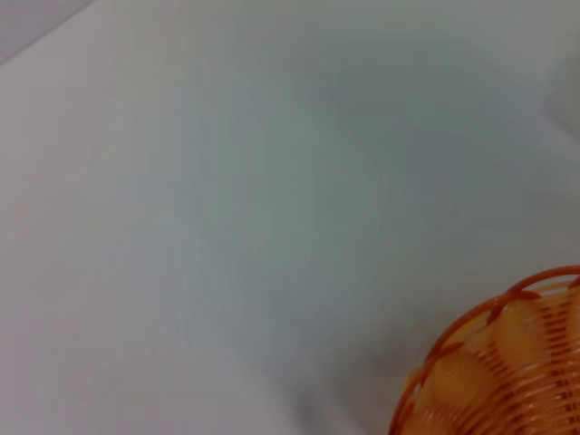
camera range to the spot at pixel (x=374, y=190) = 0.25 meters.
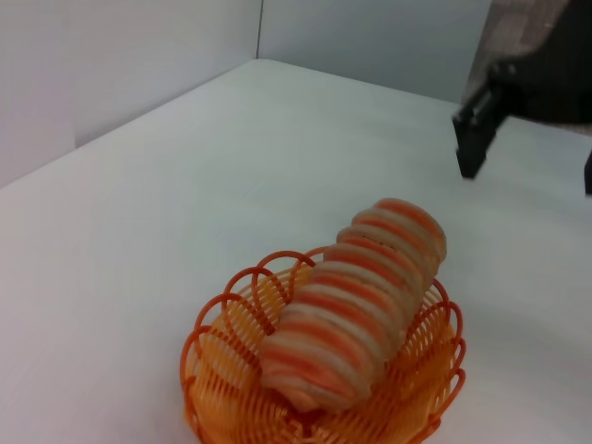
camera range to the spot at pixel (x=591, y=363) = 0.37 meters.
